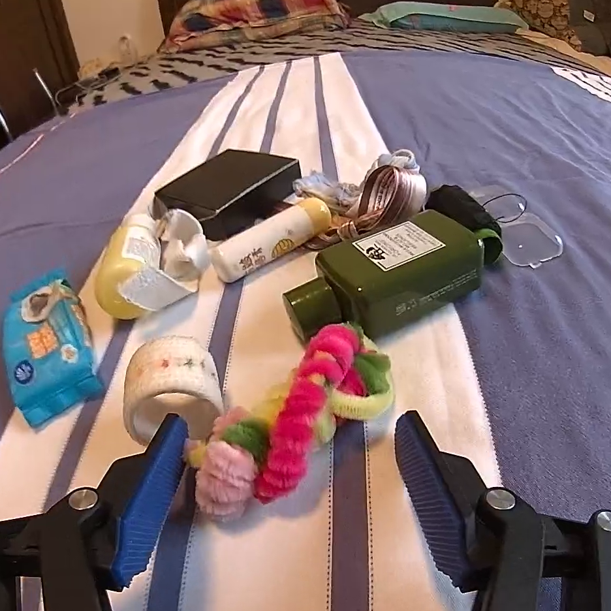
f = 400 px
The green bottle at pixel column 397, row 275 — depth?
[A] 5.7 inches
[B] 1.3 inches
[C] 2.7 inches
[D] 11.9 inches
[A] 5.7 inches
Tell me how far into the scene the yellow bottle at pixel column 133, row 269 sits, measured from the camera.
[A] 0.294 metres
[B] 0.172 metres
[B] 0.172 metres
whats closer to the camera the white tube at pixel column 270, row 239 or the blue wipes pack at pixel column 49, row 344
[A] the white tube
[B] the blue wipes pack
[B] the blue wipes pack
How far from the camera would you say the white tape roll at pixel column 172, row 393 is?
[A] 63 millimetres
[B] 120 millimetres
[B] 120 millimetres
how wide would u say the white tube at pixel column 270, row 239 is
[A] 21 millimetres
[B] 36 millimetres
[A] 21 millimetres
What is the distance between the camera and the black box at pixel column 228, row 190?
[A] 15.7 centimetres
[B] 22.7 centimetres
[B] 22.7 centimetres
